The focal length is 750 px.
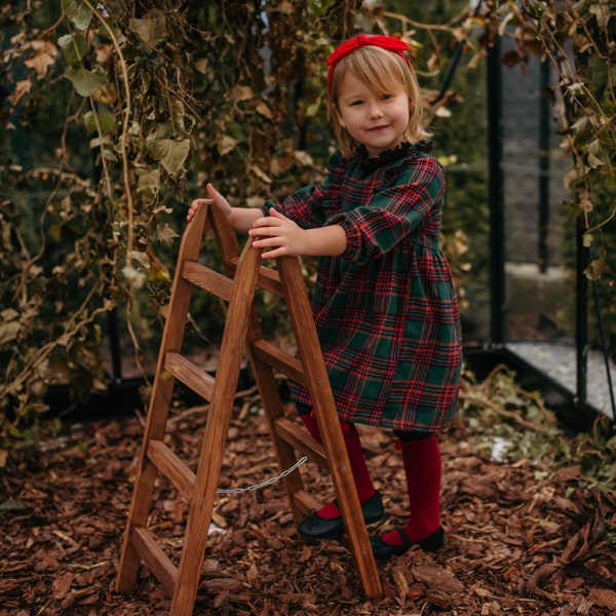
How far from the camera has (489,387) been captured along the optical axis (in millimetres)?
3027

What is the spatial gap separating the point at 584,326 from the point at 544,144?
1612 mm

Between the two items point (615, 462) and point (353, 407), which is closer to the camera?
point (353, 407)

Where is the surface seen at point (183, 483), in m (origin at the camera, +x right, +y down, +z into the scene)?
(-0.26, 0.37, 1.59)

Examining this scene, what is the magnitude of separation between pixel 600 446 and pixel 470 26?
4.88 ft

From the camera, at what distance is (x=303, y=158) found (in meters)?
2.55

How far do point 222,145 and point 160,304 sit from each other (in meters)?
0.68

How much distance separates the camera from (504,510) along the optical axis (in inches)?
86.9

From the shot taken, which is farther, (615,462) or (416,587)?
(615,462)

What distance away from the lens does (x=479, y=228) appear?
10.7ft

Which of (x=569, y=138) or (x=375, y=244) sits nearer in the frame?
(x=375, y=244)

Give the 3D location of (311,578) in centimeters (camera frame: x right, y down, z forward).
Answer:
(1, 68, 191)

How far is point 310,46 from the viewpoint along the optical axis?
2.41 metres

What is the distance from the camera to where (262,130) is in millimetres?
2445

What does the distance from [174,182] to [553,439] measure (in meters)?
1.57

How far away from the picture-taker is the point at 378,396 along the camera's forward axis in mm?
1703

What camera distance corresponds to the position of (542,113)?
12.3ft

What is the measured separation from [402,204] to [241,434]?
1391mm

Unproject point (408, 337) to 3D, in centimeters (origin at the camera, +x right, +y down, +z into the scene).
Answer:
(23, 7, 174)

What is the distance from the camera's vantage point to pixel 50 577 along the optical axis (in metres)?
1.95

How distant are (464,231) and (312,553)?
1.73m

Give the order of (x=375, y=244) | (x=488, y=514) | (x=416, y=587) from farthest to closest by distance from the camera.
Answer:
(x=488, y=514), (x=416, y=587), (x=375, y=244)

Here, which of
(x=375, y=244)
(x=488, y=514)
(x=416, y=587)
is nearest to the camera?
(x=375, y=244)
